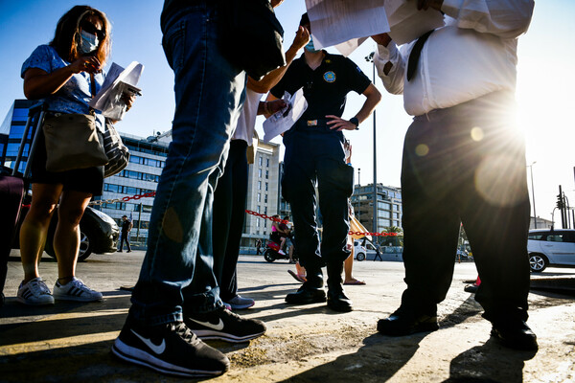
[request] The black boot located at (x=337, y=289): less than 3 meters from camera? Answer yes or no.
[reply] Yes.
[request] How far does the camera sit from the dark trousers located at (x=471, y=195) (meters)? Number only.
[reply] 1.536
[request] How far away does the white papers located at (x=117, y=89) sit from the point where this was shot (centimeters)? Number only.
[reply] 191.8
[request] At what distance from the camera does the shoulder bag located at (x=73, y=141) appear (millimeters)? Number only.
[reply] 1766
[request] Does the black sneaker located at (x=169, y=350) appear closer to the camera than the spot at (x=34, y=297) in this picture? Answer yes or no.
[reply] Yes.
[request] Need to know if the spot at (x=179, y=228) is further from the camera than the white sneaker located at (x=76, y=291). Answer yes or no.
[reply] No.
